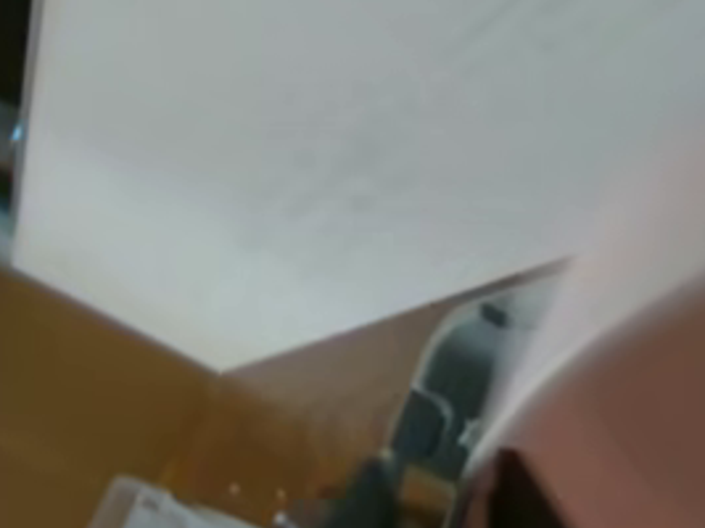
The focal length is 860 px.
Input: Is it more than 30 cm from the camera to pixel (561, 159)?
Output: Yes.
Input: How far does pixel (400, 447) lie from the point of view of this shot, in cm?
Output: 37.8
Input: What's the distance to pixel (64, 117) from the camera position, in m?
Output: 0.686
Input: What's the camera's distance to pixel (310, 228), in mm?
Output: 675
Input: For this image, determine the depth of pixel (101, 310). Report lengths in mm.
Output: 1323
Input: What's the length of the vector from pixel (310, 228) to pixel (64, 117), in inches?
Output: 8.3
